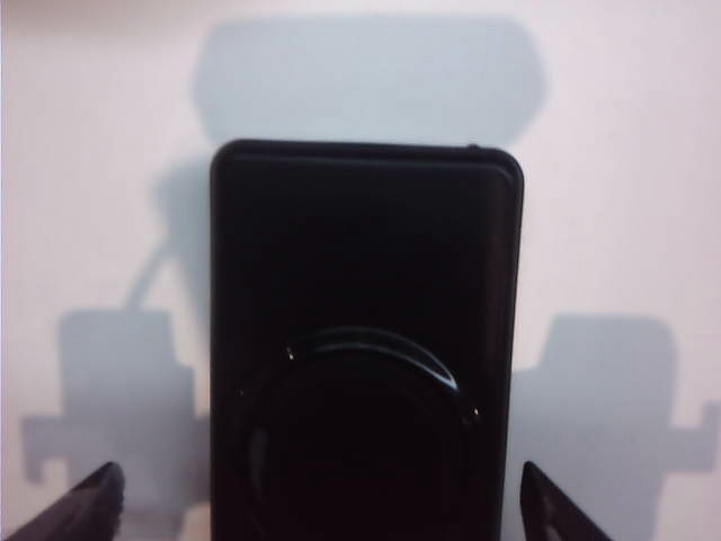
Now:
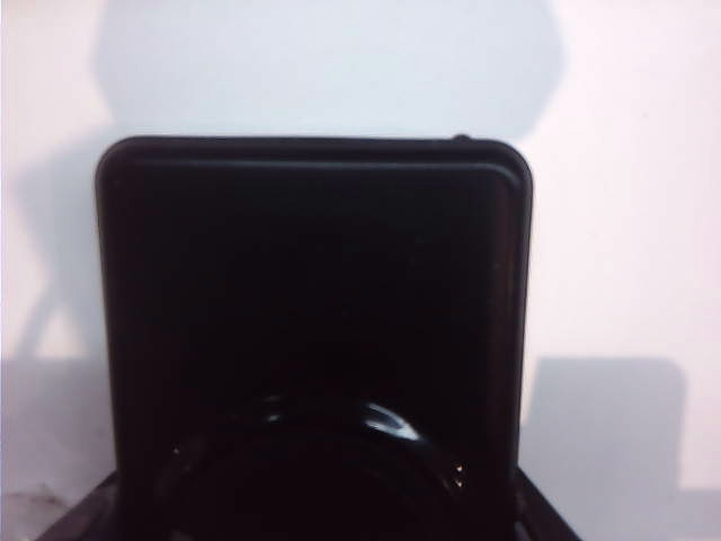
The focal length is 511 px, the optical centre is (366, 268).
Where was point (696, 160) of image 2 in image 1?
[653, 172]
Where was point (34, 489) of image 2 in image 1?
[137, 407]
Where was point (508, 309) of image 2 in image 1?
[504, 273]
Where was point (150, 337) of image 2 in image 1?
[244, 283]
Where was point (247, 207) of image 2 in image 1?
[319, 192]
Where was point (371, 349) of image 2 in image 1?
[402, 298]
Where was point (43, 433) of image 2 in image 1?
[149, 362]
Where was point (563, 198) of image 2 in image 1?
[550, 197]
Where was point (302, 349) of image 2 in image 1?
[353, 296]
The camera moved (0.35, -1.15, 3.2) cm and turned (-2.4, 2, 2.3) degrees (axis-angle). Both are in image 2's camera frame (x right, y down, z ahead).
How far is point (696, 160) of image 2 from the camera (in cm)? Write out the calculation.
Match in image 1: (653, 172)
Lens distortion: small
Corrected for the turn = (653, 172) rotated by (2.4, -2, -2.3) degrees = (628, 141)
Disparity in x = 628 - 696 = -68 px
Pixels from centre = 628 - 366 = 262 px
Depth = (focal length * move right - pixels from centre * move ahead) / disparity = (511 * 0.35 - 262 * 3.2) / (-68) = (178.85 - 838.4) / (-68) = -659.55 / (-68) = 9.7 cm
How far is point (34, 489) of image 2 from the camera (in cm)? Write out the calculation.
Match in image 1: (137, 407)
Lens distortion: small
Corrected for the turn = (137, 407) rotated by (2.4, -2, -2.3) degrees = (123, 396)
Disparity in y = 396 - 489 = -93 px
Pixels from centre = 396 - 268 = 128 px
Depth = (focal length * move down - pixels from centre * move ahead) / disparity = (511 * (-1.15) - 128 * 3.2) / (-93) = (-587.65 - 409.6) / (-93) = -997.25 / (-93) = 10.7 cm
